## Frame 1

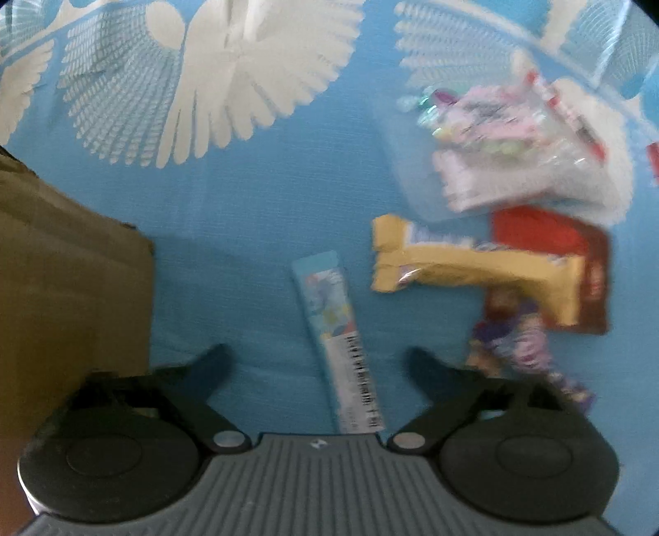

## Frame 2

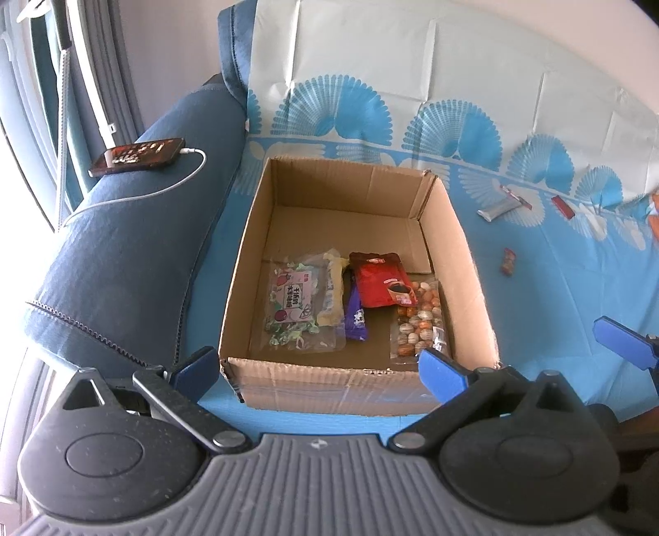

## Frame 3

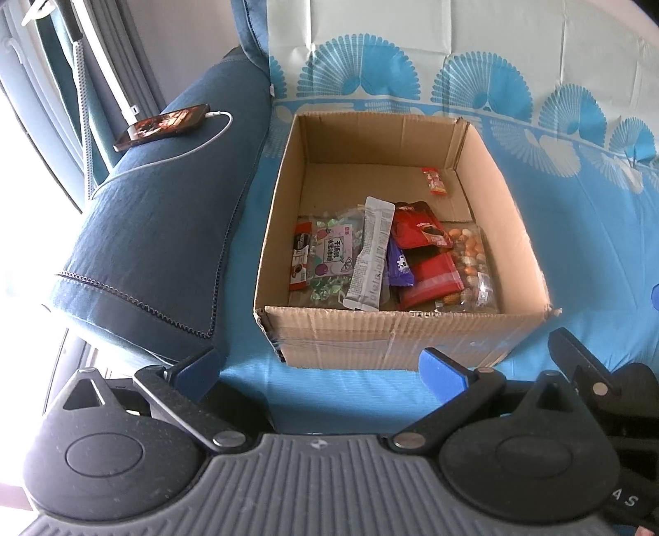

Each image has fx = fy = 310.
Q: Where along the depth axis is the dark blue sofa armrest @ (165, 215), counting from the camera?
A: 34.0 cm.
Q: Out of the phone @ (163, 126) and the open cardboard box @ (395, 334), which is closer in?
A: The open cardboard box.
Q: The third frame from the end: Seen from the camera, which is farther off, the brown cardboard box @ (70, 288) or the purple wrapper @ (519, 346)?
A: The purple wrapper.
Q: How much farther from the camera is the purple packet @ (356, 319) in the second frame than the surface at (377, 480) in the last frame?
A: 33.8 cm.
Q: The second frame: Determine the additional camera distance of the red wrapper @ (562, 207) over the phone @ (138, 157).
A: 26.1 cm.
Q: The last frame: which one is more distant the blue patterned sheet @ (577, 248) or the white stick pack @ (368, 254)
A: The blue patterned sheet.
